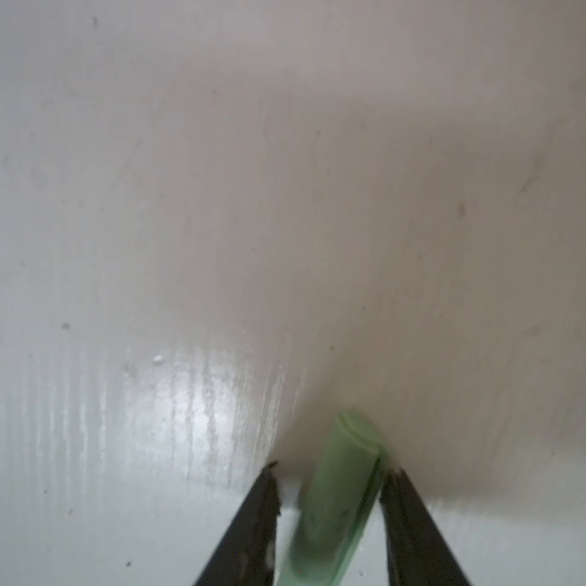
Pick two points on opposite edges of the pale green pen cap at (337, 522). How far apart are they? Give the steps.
Actual size ≈ 1.7 cm
Opposite edges: (301, 508), (362, 532)
Apparent size = √((362 - 301)² + (532 - 508)²) = 66 px
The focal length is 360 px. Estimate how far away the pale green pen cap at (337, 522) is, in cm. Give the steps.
Depth = focal length · actual size / apparent size = 360 · 1.7 / 66 = 9.3 cm
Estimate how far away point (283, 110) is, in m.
0.075
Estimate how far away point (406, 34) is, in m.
0.073
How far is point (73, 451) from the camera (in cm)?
9.3
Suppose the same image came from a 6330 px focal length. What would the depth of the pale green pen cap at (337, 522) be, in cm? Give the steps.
Depth = focal length · actual size / apparent size = 6330 · 1.7 / 66 = 163.0 cm
